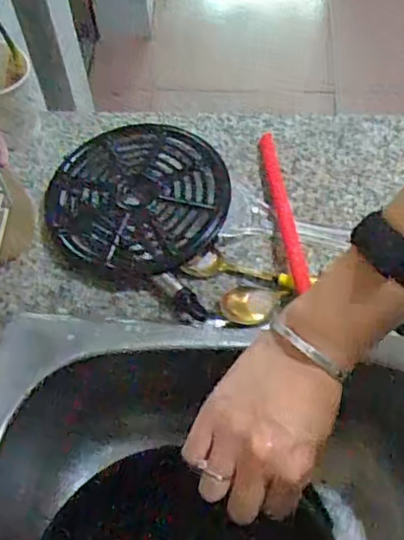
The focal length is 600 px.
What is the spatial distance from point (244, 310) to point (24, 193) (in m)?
0.226

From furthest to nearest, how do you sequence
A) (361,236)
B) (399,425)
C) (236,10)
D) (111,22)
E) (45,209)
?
(236,10) > (111,22) > (45,209) > (399,425) > (361,236)

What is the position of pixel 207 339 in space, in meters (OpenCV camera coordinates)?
(0.005, 0.057, 0.492)

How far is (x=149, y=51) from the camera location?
177.8 centimetres

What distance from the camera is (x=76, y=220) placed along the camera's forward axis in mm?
538

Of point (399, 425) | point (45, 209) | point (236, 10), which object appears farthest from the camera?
point (236, 10)

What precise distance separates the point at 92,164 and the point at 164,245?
0.110 metres

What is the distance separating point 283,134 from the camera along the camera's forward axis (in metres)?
0.585

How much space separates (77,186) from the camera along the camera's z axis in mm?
549

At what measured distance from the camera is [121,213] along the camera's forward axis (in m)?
0.535

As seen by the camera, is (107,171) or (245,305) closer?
(245,305)

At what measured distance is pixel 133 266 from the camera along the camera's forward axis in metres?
0.517

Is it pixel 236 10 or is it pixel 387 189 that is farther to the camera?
pixel 236 10

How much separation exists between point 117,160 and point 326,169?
0.196 m

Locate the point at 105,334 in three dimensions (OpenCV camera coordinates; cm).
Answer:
(-8.0, 5.4, 49.6)

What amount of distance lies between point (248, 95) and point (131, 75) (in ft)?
1.211

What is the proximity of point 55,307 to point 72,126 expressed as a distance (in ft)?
0.646

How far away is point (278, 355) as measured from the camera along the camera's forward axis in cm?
36.1

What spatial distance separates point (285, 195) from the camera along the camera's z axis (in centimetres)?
55.6

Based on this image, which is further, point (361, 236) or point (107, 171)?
point (107, 171)

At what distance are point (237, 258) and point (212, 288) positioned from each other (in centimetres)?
3.6

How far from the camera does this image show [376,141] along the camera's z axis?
0.580 meters

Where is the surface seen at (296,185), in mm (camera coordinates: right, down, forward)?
(87, -78, 561)
